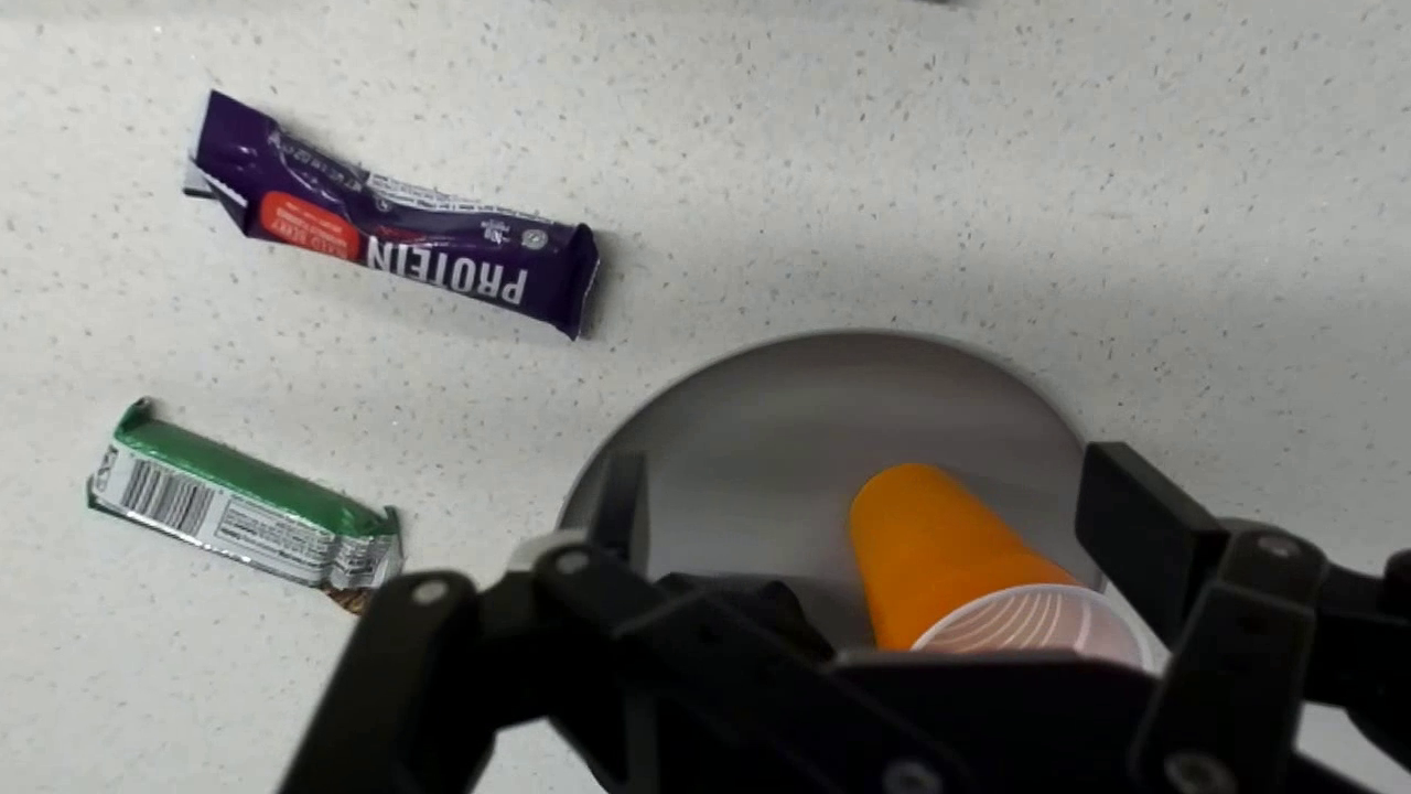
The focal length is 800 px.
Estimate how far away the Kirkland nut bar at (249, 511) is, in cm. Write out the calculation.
Physical size ≈ 4.1 cm
Endpoints: (230, 556), (271, 465)
Apparent size = √((271 - 230)² + (556 - 465)²) = 100 px
Distance = focal length · physical size / apparent size = 800 · 4.1 / 100 = 32.8 cm
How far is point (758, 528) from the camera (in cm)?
38.1
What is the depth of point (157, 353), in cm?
33.2
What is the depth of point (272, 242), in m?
0.296
